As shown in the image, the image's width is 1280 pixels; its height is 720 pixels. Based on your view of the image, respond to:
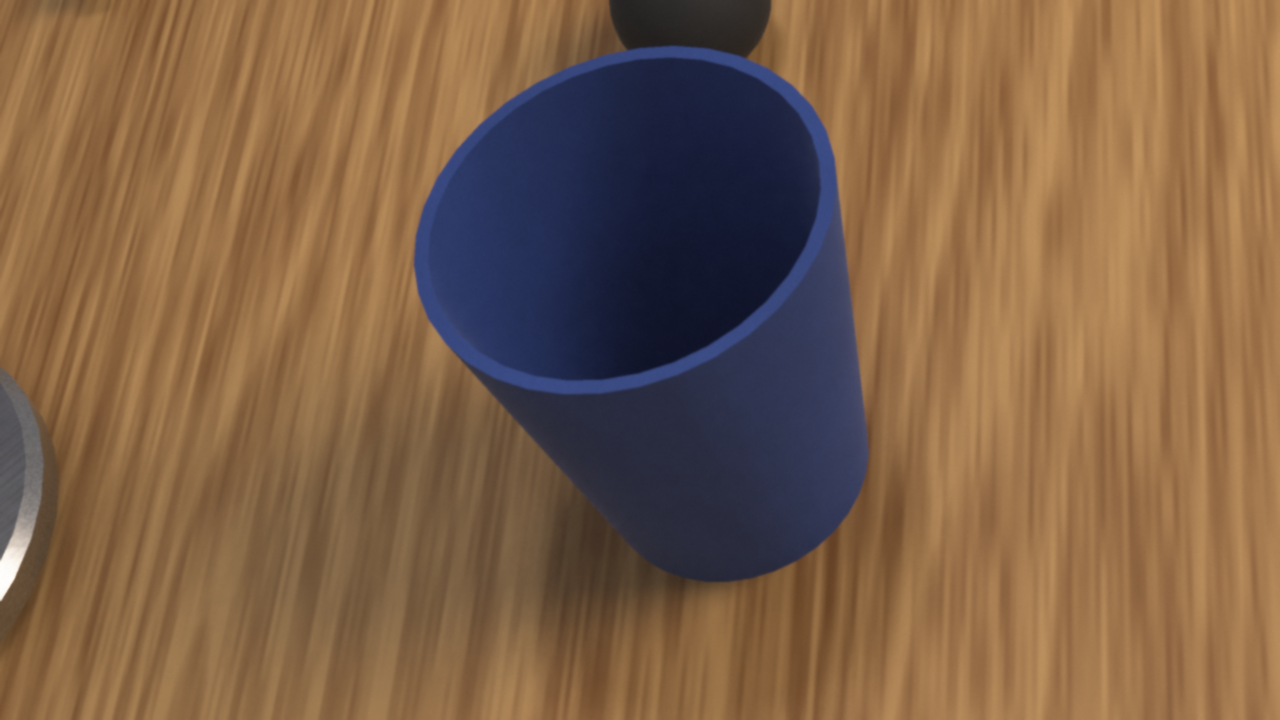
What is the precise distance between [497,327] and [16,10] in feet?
0.876

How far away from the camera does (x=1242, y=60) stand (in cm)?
56.9

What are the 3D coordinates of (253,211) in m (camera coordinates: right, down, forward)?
(-0.099, -0.038, 0.631)

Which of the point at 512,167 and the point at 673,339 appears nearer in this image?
the point at 512,167

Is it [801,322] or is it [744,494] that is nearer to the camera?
[801,322]

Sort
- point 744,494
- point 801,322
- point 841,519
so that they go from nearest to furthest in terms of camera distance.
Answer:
point 801,322 < point 744,494 < point 841,519

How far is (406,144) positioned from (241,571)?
12.6 centimetres

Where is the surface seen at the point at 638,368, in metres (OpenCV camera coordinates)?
(0.000, 0.002, 0.549)

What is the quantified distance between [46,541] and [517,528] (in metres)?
0.116

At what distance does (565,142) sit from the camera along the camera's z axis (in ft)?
1.665

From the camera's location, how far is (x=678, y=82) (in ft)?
1.634

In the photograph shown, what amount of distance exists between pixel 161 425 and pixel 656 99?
167 mm

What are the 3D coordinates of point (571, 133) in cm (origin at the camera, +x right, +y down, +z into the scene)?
(-1.4, -4.6, 50.7)

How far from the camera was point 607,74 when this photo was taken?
19.63 inches

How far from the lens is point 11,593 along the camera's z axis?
0.568 metres

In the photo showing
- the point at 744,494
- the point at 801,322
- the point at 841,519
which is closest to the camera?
the point at 801,322

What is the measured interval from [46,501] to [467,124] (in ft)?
0.464

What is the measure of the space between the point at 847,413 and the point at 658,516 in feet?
0.144

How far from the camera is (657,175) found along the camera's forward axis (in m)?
0.518

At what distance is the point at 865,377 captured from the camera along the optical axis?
1.796 feet

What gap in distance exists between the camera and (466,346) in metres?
0.465

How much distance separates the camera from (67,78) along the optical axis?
0.681 meters
